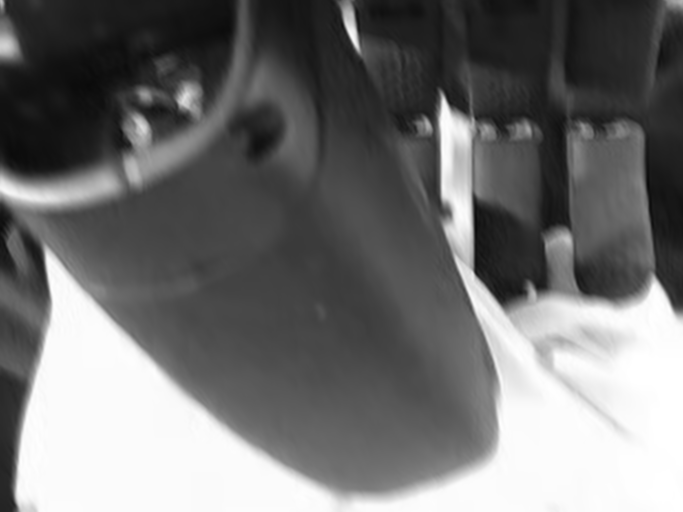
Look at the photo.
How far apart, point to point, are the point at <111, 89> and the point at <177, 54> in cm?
About 0.6 cm.
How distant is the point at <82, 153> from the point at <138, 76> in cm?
About 0.7 cm, straight-line.
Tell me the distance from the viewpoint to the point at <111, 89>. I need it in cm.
Its depth is about 5.5 cm.
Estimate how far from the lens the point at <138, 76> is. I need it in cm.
Depth: 5.4 cm.
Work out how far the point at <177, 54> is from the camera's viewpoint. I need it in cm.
5.3 cm or so.
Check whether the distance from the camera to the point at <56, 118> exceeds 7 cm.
no
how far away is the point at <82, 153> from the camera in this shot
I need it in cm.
5.3 cm or so.
